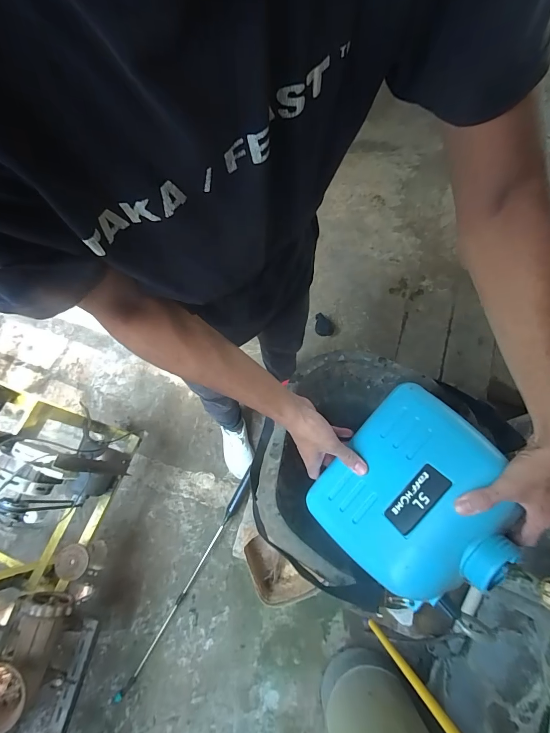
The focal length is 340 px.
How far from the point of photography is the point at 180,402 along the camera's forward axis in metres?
1.521

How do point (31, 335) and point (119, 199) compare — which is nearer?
point (119, 199)

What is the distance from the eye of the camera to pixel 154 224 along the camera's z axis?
261mm

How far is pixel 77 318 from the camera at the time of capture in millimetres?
1734

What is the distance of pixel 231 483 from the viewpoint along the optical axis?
1.378 m

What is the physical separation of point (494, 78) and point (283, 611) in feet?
4.858

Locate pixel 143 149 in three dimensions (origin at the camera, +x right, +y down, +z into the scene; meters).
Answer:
(-0.081, -0.134, 0.207)

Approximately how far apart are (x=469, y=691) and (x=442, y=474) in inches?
37.19

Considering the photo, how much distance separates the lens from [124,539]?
1.348 meters

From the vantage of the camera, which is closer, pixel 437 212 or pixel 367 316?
pixel 367 316

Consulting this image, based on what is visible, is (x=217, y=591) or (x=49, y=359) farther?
(x=49, y=359)

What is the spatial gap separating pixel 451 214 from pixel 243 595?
2094mm

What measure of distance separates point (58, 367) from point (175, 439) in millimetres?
738

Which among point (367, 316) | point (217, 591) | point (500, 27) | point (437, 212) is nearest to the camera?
point (500, 27)

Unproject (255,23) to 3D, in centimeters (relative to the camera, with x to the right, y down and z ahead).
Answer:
(-1.0, -17.9, 17.5)

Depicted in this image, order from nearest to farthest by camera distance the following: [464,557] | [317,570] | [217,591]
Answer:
[464,557]
[317,570]
[217,591]

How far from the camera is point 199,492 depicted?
4.506 ft

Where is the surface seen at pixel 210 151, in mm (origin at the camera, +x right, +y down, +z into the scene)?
(-43, -144, 224)

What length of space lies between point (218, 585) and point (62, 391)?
44.37 inches

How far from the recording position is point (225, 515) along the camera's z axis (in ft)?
4.363

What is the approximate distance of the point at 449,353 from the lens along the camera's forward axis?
1570 mm

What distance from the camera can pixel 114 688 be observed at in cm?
119.0

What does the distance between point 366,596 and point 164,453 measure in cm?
114.6
